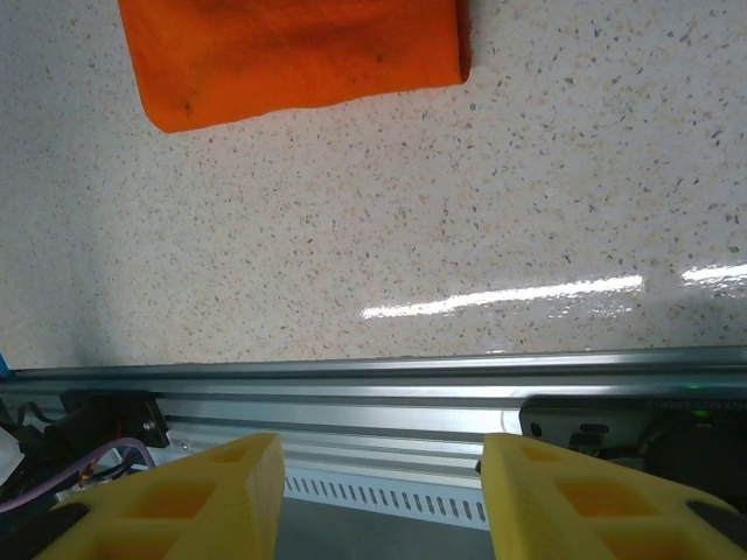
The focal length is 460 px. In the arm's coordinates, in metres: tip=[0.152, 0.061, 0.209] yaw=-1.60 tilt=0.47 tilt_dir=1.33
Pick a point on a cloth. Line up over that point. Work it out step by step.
Cloth: at (214, 61)
Going straight down, the gripper lands at: (538, 232)
Error right in the picture ≈ -0.213 m
Error up in the picture ≈ 0.099 m
Picture right, in the arm's axes = (cos(yaw), sin(yaw)) = (cos(-1.60), sin(-1.60)) = (-0.029, -1.000)
Picture up, in the arm's axes = (-sin(yaw), cos(yaw)) = (1.000, -0.029)
Move = error right · picture right + error up · picture up = -0.213 · (-0.029, -1.000) + 0.099 · (1.000, -0.029) = (0.105, 0.210) m
Target = tip + move = (0.152, 0.061) + (0.105, 0.210) = (0.257, 0.271) m
Length of the move = √(0.105² + 0.210²) = 0.235 m
Lined up to begin with (within 0.02 m)? 0.235 ≥ 0.02, so no
